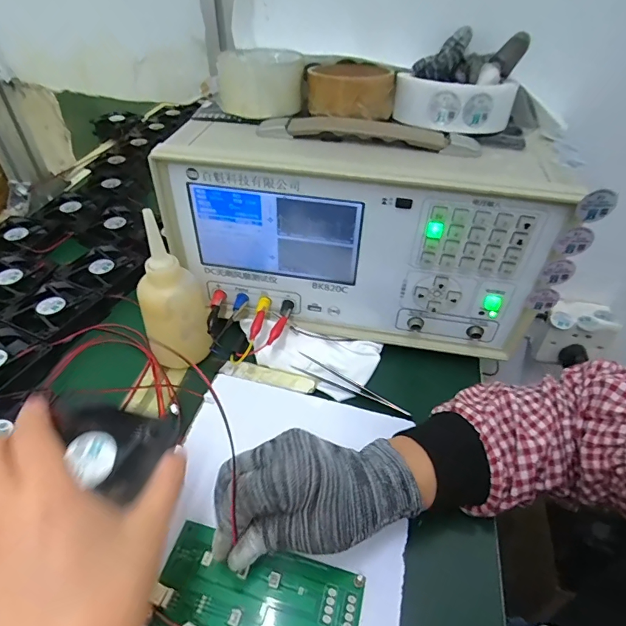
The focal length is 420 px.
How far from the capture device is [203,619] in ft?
0.892

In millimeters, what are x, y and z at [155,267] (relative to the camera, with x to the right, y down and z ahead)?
(-139, -40, 375)

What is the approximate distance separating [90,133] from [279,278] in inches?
27.10

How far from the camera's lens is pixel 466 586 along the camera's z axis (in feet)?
1.060

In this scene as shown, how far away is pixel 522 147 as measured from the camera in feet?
1.233

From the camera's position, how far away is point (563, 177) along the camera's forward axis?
1.100 feet

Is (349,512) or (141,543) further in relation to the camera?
(349,512)

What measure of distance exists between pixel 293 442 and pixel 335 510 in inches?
1.90

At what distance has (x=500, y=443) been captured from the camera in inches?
12.87

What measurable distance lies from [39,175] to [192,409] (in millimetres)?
494

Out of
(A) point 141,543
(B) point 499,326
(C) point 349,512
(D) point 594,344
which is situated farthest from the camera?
(D) point 594,344

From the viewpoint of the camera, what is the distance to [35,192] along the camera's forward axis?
25.36 inches

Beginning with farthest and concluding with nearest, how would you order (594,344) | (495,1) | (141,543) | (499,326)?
(594,344) > (499,326) > (495,1) > (141,543)

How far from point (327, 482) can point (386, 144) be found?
278 millimetres

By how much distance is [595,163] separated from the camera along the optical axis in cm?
41.9

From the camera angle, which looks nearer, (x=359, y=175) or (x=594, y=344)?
(x=359, y=175)

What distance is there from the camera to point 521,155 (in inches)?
14.32

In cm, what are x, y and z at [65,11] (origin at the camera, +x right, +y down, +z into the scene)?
(-28.2, -34.4, 48.4)

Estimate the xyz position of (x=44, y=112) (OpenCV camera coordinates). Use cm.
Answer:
(-42.1, -31.5, 66.6)

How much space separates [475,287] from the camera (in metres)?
0.390

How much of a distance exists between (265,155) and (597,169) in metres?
0.334

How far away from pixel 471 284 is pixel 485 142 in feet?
0.411

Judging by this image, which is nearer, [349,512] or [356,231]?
[349,512]
